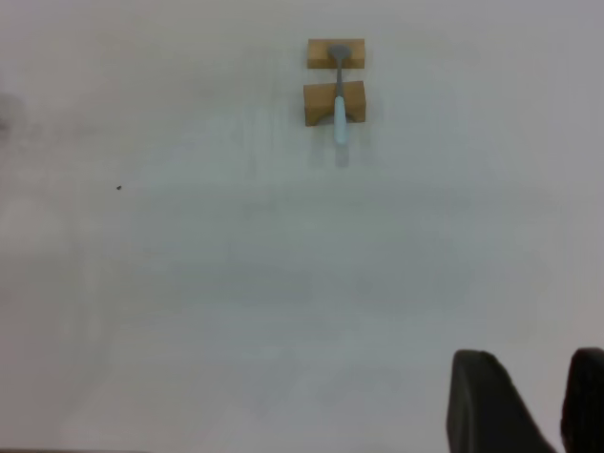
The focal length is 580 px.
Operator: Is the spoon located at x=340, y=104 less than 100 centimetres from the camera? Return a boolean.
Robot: true
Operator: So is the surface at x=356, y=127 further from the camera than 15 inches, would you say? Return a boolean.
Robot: true
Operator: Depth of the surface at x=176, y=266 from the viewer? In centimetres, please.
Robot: 51.8 centimetres
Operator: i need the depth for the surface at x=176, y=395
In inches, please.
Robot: 18.2 inches
